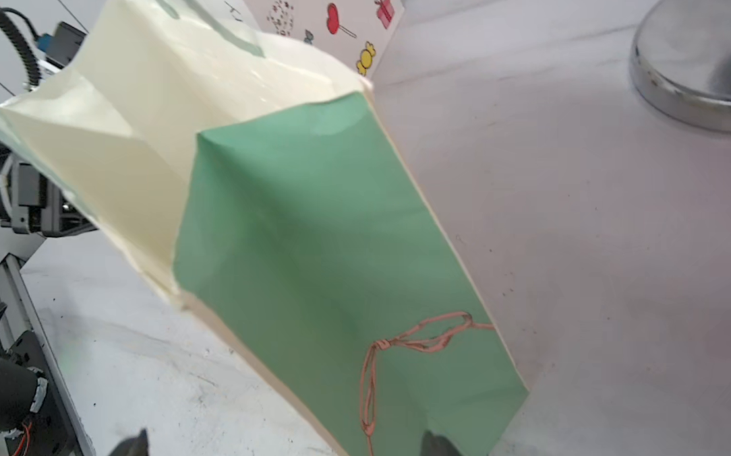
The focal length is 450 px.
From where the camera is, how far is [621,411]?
295mm

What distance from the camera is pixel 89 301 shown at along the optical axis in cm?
51.7

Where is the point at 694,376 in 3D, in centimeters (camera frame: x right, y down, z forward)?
(17.6, 7.6, 29.3)

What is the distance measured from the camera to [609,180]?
1.210ft

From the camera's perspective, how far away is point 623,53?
1.387 ft

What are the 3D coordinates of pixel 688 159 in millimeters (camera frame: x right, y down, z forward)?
(215, -45, 357)

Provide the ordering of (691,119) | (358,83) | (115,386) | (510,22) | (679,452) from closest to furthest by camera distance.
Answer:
1. (358,83)
2. (679,452)
3. (691,119)
4. (115,386)
5. (510,22)

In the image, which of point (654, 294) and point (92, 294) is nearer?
point (654, 294)

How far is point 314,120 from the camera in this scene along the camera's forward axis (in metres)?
0.131

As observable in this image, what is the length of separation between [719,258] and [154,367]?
1.474 feet

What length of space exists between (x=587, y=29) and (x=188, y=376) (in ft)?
1.552

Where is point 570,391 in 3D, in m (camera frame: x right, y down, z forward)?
(0.119, 0.092, 0.308)

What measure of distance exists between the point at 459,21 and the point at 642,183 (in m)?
0.262

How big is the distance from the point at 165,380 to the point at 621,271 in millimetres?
381

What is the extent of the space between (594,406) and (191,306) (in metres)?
0.265

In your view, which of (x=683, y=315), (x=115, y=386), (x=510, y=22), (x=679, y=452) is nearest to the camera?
(x=679, y=452)

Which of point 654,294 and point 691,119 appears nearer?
point 654,294

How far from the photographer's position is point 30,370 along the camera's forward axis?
461 mm

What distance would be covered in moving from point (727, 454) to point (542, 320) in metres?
0.101

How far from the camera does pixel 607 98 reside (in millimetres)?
406

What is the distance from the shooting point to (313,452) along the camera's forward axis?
33.7cm

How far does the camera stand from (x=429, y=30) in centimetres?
53.6

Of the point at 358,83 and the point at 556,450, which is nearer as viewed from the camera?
the point at 358,83
